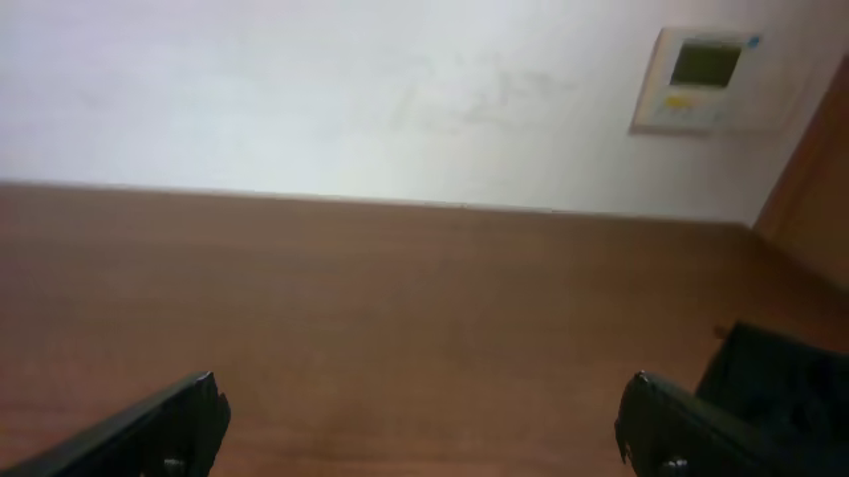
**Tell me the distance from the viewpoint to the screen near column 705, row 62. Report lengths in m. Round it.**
Roughly 0.55 m.

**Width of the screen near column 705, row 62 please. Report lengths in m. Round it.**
I'd say 0.06 m.

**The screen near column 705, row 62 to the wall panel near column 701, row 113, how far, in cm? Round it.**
Roughly 7 cm.

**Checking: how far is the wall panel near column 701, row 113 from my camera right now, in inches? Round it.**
Close to 23 in.

